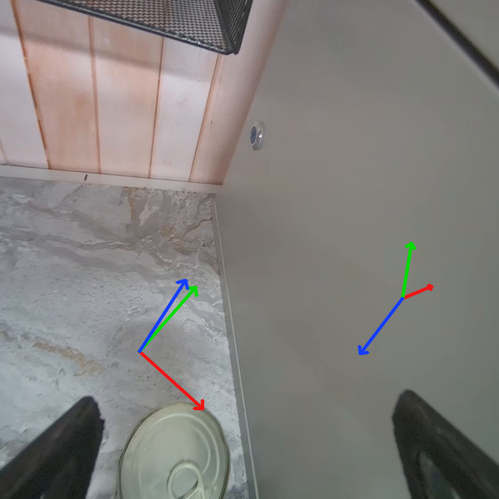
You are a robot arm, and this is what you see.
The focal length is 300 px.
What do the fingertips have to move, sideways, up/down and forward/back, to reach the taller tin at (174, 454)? left 1.9 inches; down 5.0 inches; forward 2.4 inches
